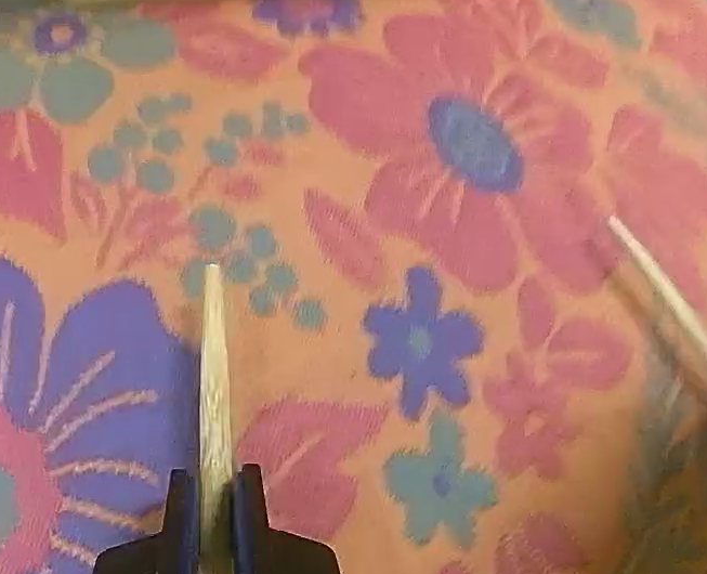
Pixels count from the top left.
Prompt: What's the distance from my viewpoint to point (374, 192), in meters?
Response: ~0.184 meters.

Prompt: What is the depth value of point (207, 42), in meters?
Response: ~0.199 meters.

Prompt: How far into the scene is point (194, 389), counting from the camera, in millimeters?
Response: ~144 millimeters.

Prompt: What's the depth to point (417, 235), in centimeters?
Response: ~18.1 centimeters.

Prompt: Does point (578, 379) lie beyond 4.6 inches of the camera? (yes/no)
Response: Yes.

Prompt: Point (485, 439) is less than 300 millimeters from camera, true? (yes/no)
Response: Yes.

